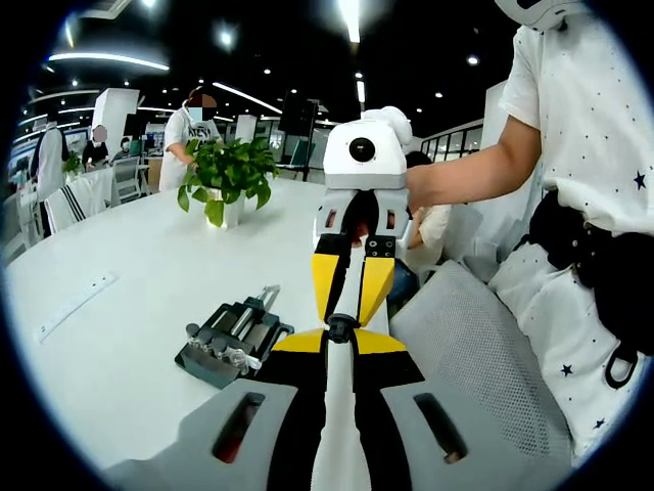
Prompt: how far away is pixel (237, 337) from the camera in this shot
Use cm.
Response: 24.6 centimeters.

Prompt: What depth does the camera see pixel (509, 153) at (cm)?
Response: 23.2 centimeters.

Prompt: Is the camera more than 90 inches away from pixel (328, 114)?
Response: Yep.

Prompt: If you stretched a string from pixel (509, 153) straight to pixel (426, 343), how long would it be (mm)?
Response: 324 millimeters.

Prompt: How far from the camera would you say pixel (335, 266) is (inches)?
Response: 6.0 inches.

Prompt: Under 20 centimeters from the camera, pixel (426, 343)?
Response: Nope.

